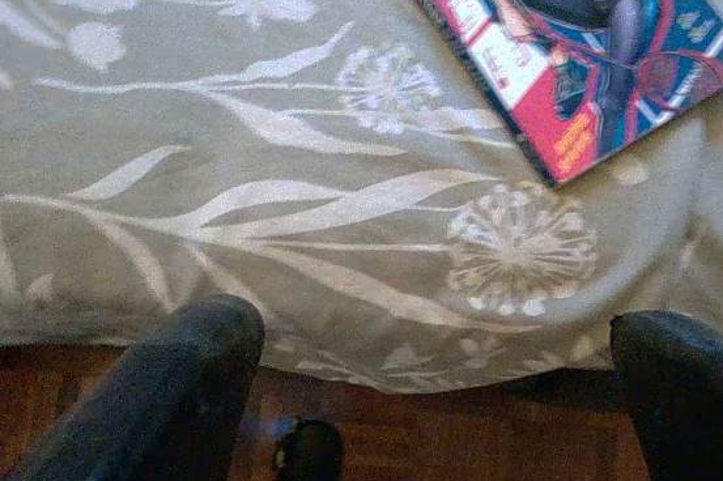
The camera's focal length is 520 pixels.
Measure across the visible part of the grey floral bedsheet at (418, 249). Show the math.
True size ≈ 23.3 cm
Opposite edges: (418, 9), (418, 391)
Size in pixels = 391 − 9 = 382 px
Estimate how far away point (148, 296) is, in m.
0.296
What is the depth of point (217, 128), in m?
0.274
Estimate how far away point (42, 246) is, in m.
0.282
